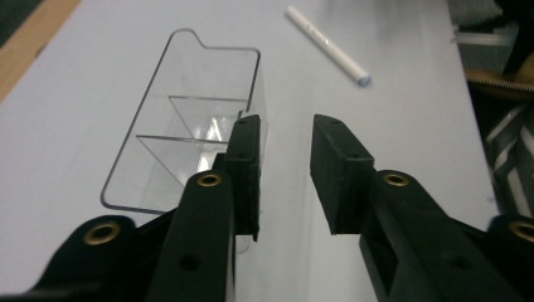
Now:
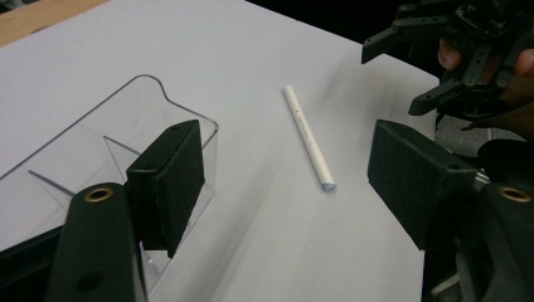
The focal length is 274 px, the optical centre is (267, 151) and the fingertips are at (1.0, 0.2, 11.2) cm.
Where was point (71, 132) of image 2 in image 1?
[147, 102]
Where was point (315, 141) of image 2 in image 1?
[336, 46]
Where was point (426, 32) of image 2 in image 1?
out of view
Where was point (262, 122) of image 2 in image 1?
[280, 49]
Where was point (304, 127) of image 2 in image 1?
[320, 38]
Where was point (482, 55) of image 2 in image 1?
out of view
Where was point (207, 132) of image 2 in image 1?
[250, 62]
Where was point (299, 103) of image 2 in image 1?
[306, 19]
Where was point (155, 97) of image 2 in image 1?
[193, 48]
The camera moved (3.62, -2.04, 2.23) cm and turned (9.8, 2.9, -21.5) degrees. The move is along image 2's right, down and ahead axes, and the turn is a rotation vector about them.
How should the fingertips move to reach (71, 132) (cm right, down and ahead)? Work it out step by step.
In image 1: (147, 102)
Lens distortion: small
With the camera's turn undone = (147, 102) rotated by (-9.8, -2.9, 21.5) degrees = (152, 105)
Disparity in x = 152 - 71 = 81 px
Pixels from centre = 152 - 267 = -115 px
Depth = (focal length × move right - pixels from centre × move ahead) / disparity = (274 × 3.62 - (-115) × 2.23) / 81 = (991.88 - (-256.45)) / 81 = 1248.33 / 81 = 15.4 cm
Right of the camera = (x - centre x) × depth / focal length = (71 - 267) × 15.4 / 274 = -11.0 cm
Down from the camera = (y - centre y) × depth / focal length = (132 - 151) × 15.4 / 274 = -1.1 cm
Offset = (right, down, depth) - fingertips = (-11.0, -1.1, 15.4) - (1.0, 0.2, 11.2) = (-12.0, -1.3, 4.2) cm
Between the fingers? no
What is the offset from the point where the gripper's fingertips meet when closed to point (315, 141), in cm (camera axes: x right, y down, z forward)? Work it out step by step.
In image 1: (336, 46)
Lens distortion: small
With the camera's turn undone = (336, 46) rotated by (-9.8, -2.9, 21.5) degrees = (343, 125)
Disparity in x = 343 - 315 = 28 px
Pixels from centre = 343 - 267 = 76 px
Depth = (focal length × move right - pixels from centre × move ahead) / disparity = (274 × 3.62 - 76 × 2.23) / 28 = (991.88 - 169.48) / 28 = 822.4 / 28 = 29.4 cm
Right of the camera = (x - centre x) × depth / focal length = (315 - 267) × 29.4 / 274 = 5.2 cm
Down from the camera = (y - centre y) × depth / focal length = (141 - 151) × 29.4 / 274 = -1.1 cm
Offset = (right, down, depth) - fingertips = (5.2, -1.1, 29.4) - (1.0, 0.2, 11.2) = (4.2, -1.3, 18.2) cm
Between the fingers? no
